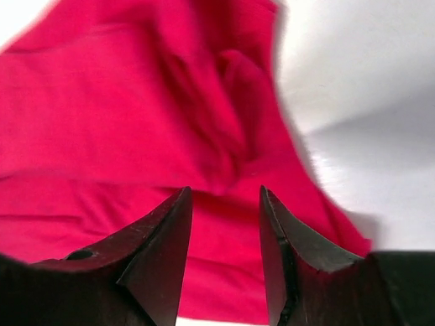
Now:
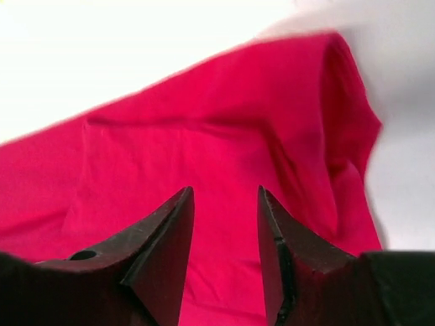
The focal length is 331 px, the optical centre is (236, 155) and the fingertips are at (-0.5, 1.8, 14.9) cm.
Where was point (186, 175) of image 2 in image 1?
[89, 92]
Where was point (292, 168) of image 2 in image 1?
[182, 67]
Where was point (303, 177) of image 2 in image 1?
[197, 78]
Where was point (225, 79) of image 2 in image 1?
out of view
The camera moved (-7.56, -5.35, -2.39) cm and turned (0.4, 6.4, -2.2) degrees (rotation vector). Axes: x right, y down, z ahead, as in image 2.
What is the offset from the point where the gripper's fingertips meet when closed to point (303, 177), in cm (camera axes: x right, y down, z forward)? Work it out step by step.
Same point in image 1: (197, 78)
Lens distortion: small
With the camera's turn undone = (197, 78) rotated by (-0.4, -6.4, 2.2) degrees = (162, 77)
Shift in x = 162 - 303 = -141 px
Pixels from centre = 162 - 236 = -74 px
Depth = (focal length * move right - pixels from centre * move ahead) / shift = (331 * (-7.56) - (-74) * (-2.39)) / (-141) = (-2502.36 - 176.86) / (-141) = -2679.22 / (-141) = 19.0 cm
Right of the camera = (x - centre x) * depth / focal length = (303 - 236) * 19.0 / 331 = 3.8 cm
Down from the camera = (y - centre y) * depth / focal length = (177 - 155) * 19.0 / 331 = 1.3 cm
From the fingertips = (right, down, depth) - fingertips = (3.8, 1.3, 19.0) - (-0.5, 1.8, 14.9) = (4.3, -0.5, 4.1) cm
If I closed now, would that point be between the fingertips? no
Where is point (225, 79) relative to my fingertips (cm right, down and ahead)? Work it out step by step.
Same point in image 1: out of view, so can't triangulate
Estimated depth ≈ 19.3 cm
Right of the camera = (x - centre x) * depth / focal length = (225 - 236) * 19.3 / 331 = -0.6 cm
Down from the camera = (y - centre y) * depth / focal length = (79 - 155) * 19.3 / 331 = -4.4 cm
From the fingertips = (right, down, depth) - fingertips = (-0.6, -4.4, 19.3) - (-0.5, 1.8, 14.9) = (-0.1, -6.2, 4.4) cm
If I closed now, would that point be between the fingertips? no
